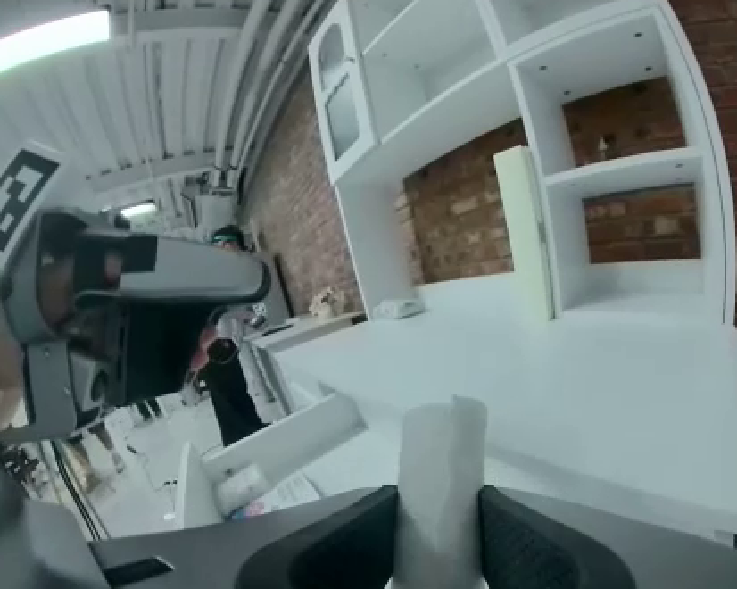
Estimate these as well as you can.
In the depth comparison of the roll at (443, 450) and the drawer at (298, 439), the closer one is the roll.
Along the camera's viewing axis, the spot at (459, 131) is 69.3 cm out.
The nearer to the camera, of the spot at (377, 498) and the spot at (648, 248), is the spot at (377, 498).
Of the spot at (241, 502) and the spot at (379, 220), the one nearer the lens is the spot at (241, 502).
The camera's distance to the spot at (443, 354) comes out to 41.5 cm.
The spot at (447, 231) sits 98.5 cm from the camera.
